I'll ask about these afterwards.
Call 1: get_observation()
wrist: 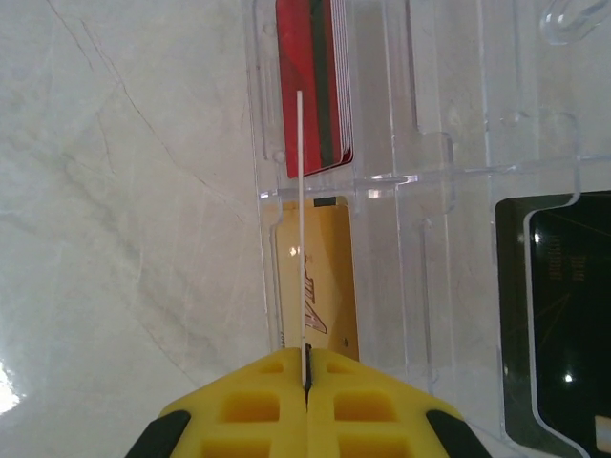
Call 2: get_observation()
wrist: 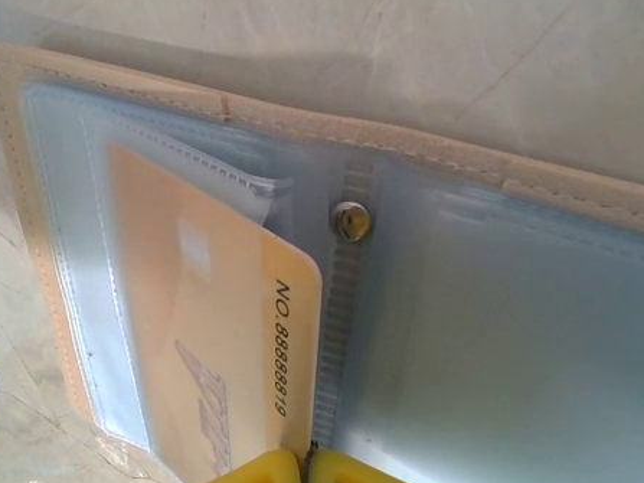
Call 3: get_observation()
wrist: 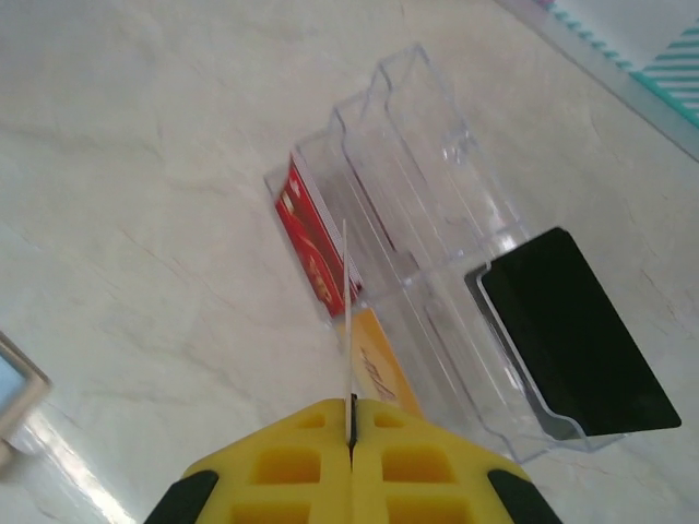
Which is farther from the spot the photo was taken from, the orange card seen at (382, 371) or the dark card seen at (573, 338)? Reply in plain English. the orange card
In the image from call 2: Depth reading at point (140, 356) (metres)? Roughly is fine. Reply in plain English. It's roughly 0.13 meters from the lens.
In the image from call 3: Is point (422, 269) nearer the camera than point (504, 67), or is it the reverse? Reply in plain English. Point (422, 269) sits closer.
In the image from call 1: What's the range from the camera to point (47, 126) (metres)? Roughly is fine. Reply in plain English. 0.16 meters, roughly.
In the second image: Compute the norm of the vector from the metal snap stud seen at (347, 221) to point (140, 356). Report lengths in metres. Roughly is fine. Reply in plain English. Around 0.07 meters, point to point.
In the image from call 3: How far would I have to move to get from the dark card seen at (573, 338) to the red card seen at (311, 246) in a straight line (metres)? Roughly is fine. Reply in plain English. 0.15 meters
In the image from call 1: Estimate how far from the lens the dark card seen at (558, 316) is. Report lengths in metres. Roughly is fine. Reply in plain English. The camera is 0.12 meters from the dark card seen at (558, 316).
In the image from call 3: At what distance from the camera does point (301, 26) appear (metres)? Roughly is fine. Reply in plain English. Roughly 0.32 meters from the viewpoint.
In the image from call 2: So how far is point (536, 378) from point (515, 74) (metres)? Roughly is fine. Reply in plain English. roughly 0.04 meters
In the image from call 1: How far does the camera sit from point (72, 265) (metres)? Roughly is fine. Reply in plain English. I'd say 0.16 meters.
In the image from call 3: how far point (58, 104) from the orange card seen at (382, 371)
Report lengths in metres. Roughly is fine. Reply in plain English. Around 0.30 meters, point to point.
